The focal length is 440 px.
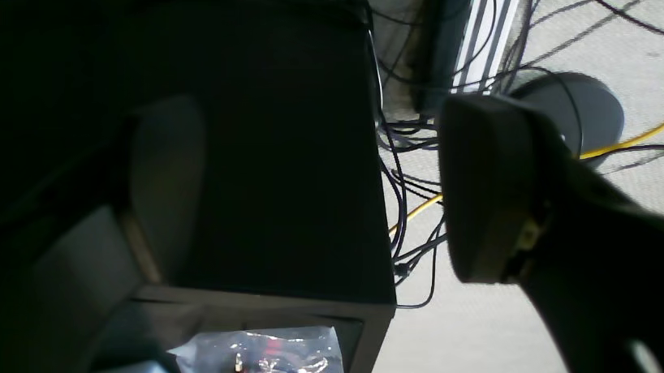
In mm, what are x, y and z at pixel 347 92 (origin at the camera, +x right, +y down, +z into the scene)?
(14, -88, 406)

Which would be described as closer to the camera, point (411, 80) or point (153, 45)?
point (153, 45)

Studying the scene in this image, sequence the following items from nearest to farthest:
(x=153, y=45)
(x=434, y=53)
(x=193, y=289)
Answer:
(x=193, y=289) < (x=153, y=45) < (x=434, y=53)

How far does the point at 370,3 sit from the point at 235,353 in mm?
496

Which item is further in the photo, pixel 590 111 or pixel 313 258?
pixel 590 111

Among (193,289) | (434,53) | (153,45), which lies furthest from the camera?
(434,53)

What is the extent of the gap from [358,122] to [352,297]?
17.3 cm

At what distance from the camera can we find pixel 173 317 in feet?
0.817

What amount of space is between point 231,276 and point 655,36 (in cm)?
71.8

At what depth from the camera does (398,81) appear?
661mm

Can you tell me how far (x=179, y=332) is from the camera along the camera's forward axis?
0.842 ft

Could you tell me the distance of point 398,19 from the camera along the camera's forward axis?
610mm

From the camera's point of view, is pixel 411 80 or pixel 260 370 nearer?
pixel 260 370

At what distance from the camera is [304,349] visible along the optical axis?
0.264 metres

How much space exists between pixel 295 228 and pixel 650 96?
2.303 ft

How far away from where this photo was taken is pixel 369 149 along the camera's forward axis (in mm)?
341

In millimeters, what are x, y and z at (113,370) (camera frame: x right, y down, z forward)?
(-132, 111, 275)

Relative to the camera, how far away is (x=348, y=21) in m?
0.560

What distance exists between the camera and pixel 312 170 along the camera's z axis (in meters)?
0.313

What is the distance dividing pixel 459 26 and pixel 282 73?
29.4 cm

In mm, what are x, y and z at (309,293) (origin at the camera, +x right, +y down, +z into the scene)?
(-12, 56, 239)

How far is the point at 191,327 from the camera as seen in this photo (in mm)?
254

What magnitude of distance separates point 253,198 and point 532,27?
545 millimetres
